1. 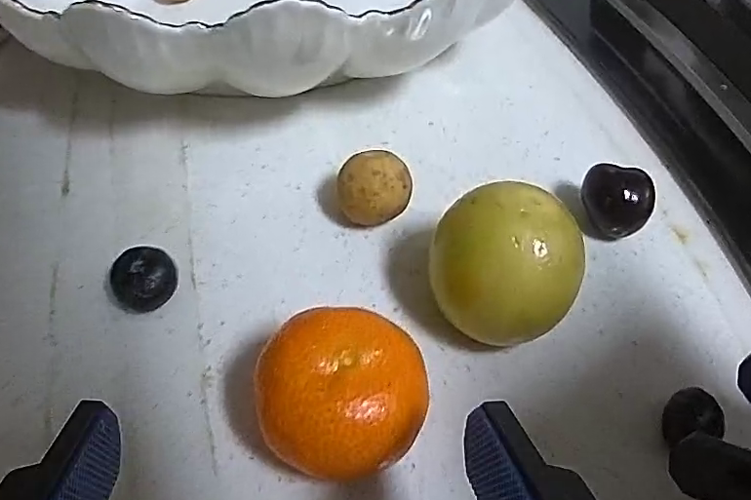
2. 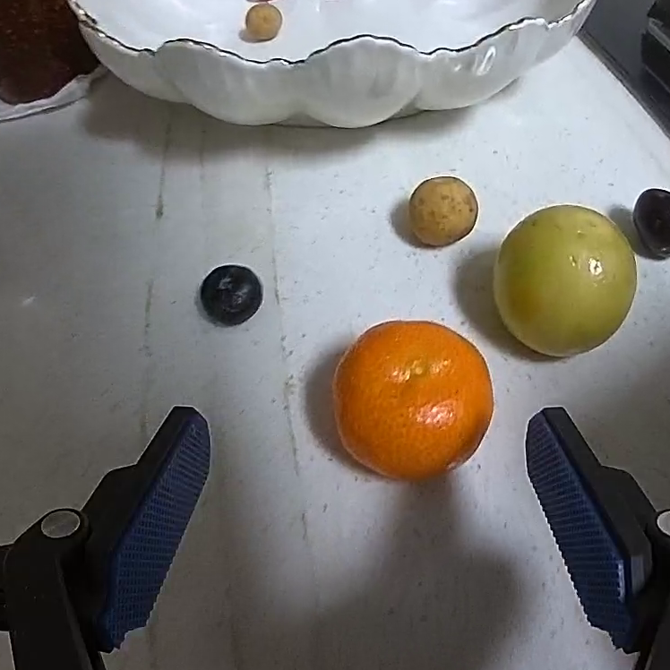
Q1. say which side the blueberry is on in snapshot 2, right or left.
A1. left

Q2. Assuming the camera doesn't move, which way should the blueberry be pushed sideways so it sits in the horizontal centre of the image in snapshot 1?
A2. right

